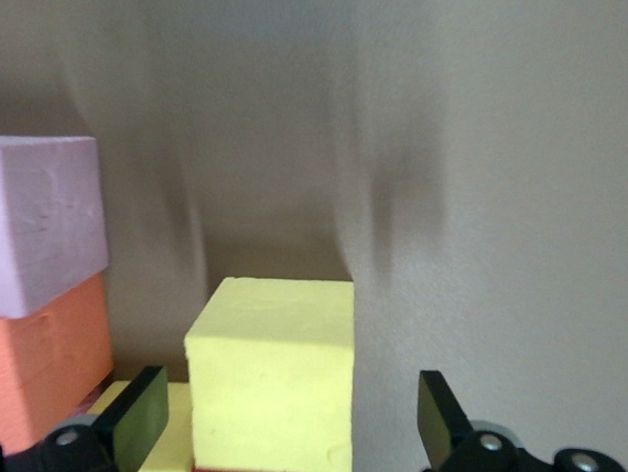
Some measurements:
The distance from the camera to the spot at [484, 207] is nineteen centimetres.
The distance from the camera to the spot at [448, 430] is eleven centimetres.
The distance from the camera to the spot at [170, 366] is twenty-three centimetres.
The distance from the camera to the spot at [575, 14] is seventeen centimetres.
